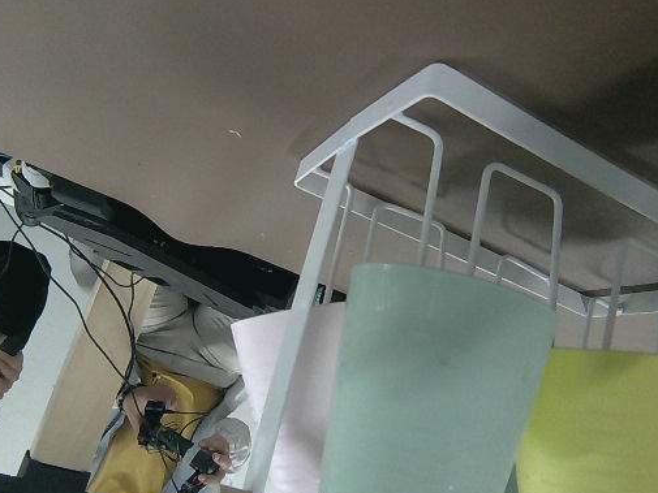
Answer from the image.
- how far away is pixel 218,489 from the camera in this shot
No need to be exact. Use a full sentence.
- The estimated depth of pixel 218,489 from the camera is 0.22 meters.
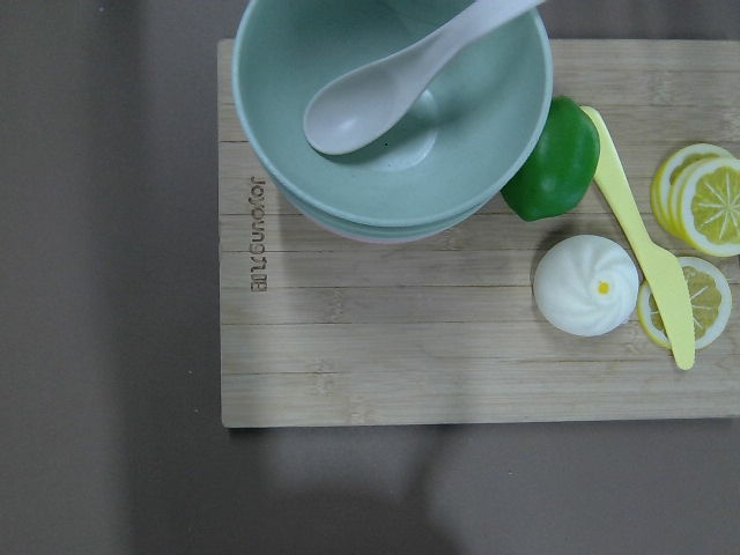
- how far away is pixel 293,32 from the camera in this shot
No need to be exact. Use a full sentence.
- The estimated depth of pixel 293,32 from the camera is 0.25 meters.
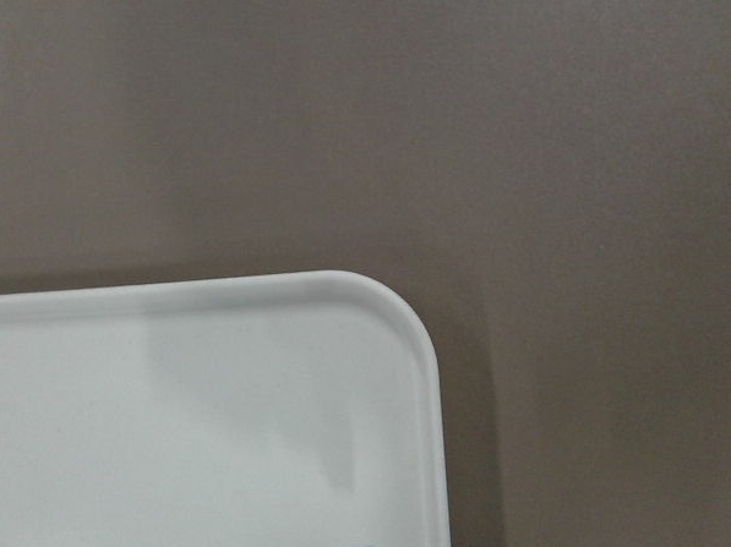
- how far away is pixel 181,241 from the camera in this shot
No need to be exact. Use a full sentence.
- The estimated depth of pixel 181,241 from the camera is 0.21 meters.
